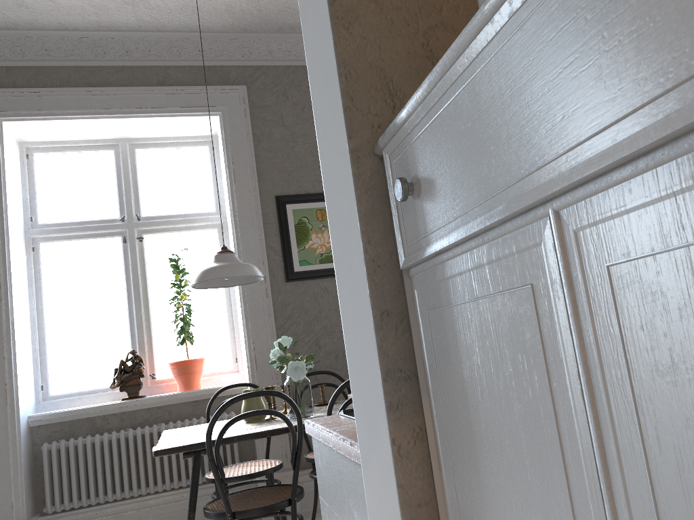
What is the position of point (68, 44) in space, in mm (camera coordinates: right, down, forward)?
(-2014, -1426, 3967)

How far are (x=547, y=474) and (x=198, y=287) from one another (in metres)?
2.90

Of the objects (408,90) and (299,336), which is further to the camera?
(299,336)

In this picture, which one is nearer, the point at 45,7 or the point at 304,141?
the point at 45,7

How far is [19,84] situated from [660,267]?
4465 millimetres

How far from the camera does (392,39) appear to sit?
835 mm

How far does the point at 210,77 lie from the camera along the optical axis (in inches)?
167

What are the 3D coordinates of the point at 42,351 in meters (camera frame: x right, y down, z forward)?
(-2.21, 0.61, 4.01)

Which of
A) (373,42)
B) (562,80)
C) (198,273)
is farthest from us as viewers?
(198,273)

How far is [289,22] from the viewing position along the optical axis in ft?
13.6

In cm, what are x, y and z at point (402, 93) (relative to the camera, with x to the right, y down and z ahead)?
(4, -23, 82)

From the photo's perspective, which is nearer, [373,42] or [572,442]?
[572,442]

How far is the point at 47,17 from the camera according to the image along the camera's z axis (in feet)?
12.2

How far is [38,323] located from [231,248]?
1.36 metres

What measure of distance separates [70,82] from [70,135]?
1.26ft

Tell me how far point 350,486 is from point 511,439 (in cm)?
76

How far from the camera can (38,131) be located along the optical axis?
4037mm

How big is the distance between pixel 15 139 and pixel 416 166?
14.1 feet

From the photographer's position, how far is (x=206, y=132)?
4.48 metres

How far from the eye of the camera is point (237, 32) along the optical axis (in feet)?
13.7

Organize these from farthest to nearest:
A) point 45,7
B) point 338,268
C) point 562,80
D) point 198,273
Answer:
point 45,7, point 198,273, point 338,268, point 562,80

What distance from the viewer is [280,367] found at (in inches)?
119

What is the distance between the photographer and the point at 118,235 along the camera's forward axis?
4269mm
